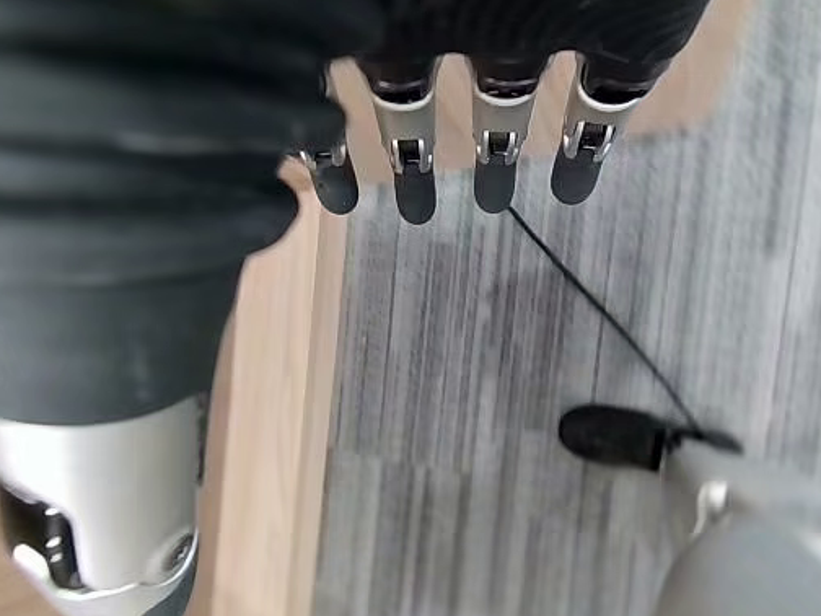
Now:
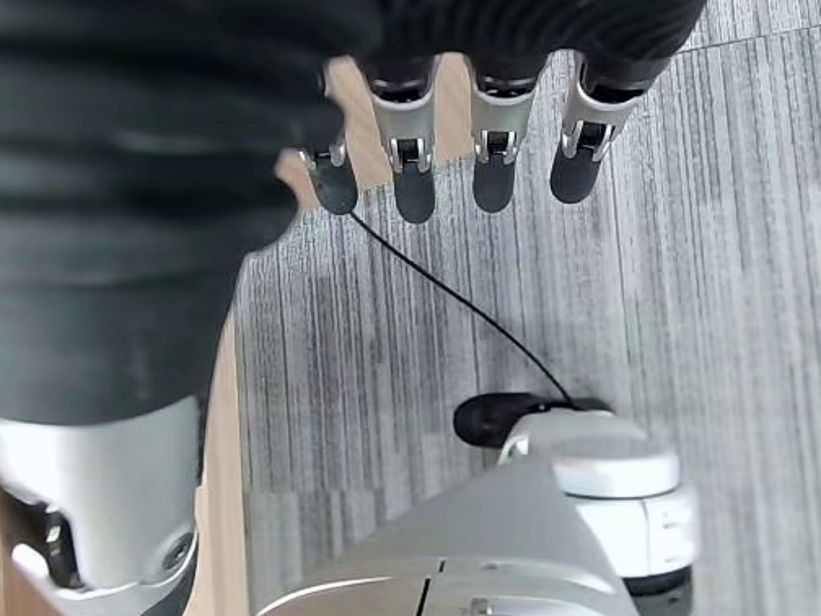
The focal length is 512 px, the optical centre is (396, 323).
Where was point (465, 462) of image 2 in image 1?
[563, 468]
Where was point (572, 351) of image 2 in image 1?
[710, 376]
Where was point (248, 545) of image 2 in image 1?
[324, 497]
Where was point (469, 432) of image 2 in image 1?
[576, 442]
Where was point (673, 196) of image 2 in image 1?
out of view
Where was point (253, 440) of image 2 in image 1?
[343, 398]
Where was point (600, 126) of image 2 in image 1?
on the gripper
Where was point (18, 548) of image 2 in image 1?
on the gripper
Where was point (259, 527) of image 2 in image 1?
[337, 483]
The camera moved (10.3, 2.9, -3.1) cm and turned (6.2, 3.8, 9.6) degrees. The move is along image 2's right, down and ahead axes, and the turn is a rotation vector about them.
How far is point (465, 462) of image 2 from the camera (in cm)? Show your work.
In image 1: (563, 468)
Lens distortion: small
Corrected for the turn = (563, 468) rotated by (-6.2, -3.8, -9.6) degrees = (558, 498)
Disparity in x = 558 − 465 = 93 px
Pixels from centre = 558 − 396 = 162 px
Depth = (focal length × move right − pixels from centre × move ahead) / disparity = (512 × 10.3 − 162 × (-3.1)) / 93 = (5273.6 − (-502.2)) / 93 = 5775.8 / 93 = 62.1 cm
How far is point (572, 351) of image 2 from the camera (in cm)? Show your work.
In image 1: (710, 376)
Lens distortion: small
Corrected for the turn = (710, 376) rotated by (-6.2, -3.8, -9.6) degrees = (677, 380)
Disparity in x = 677 − 572 = 105 px
Pixels from centre = 677 − 396 = 281 px
Depth = (focal length × move right − pixels from centre × move ahead) / disparity = (512 × 10.3 − 281 × (-3.1)) / 105 = (5273.6 − (-871.1)) / 105 = 6144.7 / 105 = 58.5 cm
